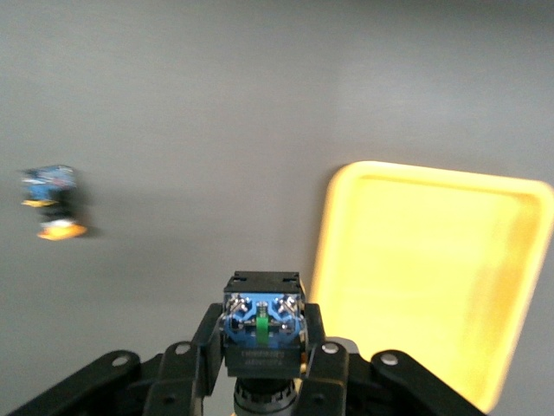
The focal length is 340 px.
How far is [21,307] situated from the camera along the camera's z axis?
1.370ft

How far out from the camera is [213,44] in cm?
35.5

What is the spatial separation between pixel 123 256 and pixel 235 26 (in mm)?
295

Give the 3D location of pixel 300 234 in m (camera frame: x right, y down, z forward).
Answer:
(0.026, 0.031, 0.409)

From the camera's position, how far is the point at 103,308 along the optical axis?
1.386 ft

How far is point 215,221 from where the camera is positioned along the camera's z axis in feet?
1.317

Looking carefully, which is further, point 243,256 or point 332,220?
point 243,256

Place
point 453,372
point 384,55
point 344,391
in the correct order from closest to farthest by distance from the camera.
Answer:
point 344,391, point 384,55, point 453,372

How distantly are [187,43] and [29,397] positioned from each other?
0.501m

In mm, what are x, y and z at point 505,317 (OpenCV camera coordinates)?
(294, 140, 430)

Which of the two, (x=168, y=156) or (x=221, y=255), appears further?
(x=221, y=255)

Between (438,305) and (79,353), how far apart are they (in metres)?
0.477

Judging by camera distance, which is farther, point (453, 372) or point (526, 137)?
point (453, 372)

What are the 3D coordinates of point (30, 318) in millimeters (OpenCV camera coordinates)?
(-316, 139, 422)

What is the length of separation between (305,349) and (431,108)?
34.0cm

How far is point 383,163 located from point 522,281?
0.238 metres

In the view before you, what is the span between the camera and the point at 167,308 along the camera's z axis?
0.426 meters

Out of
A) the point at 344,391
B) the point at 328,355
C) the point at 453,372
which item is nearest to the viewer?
the point at 344,391

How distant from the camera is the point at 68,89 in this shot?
360 millimetres

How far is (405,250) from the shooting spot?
41.7cm

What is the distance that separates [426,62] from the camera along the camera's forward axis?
368 mm

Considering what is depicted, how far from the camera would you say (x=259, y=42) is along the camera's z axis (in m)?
0.356

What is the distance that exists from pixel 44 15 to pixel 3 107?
4.27 inches
